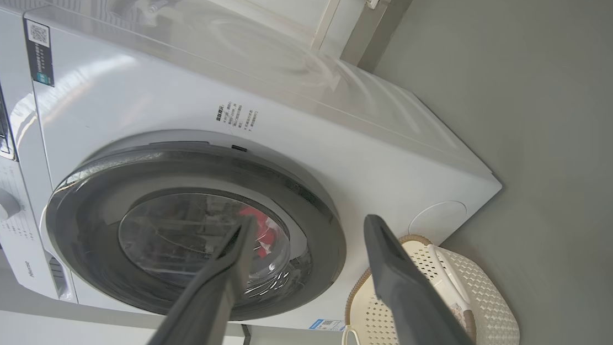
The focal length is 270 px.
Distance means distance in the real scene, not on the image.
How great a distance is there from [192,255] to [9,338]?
5.562ft

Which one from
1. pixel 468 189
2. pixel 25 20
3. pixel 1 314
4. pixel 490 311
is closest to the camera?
pixel 25 20

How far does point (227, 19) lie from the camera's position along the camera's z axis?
1.878ft

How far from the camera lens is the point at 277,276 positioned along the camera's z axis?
55.1 centimetres

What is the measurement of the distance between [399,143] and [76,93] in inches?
16.58

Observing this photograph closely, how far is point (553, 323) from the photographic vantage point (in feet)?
1.185

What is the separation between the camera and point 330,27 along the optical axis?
1257 millimetres

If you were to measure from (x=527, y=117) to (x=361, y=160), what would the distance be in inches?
13.70

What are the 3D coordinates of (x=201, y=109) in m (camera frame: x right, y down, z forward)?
(-0.129, -0.077, 0.338)

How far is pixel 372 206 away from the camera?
46.6cm

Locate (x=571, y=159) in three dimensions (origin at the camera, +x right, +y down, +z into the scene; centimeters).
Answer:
(41.2, -2.2, 41.4)

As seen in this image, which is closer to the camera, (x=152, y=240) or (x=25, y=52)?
(x=25, y=52)

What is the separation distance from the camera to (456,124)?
657 millimetres

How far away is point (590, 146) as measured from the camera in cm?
39.5

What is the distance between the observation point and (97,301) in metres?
0.543

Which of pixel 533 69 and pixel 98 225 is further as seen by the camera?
pixel 533 69

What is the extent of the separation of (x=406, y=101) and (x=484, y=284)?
46.0cm

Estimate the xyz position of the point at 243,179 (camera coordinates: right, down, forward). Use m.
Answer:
(-0.082, 0.009, 0.349)

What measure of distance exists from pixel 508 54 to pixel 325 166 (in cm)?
49.1

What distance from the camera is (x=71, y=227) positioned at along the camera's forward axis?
1.204 feet

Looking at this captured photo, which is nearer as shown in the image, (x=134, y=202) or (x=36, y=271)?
(x=134, y=202)

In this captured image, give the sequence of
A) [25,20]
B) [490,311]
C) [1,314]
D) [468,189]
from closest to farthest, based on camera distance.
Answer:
1. [25,20]
2. [490,311]
3. [468,189]
4. [1,314]

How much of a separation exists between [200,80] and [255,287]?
43.8 cm
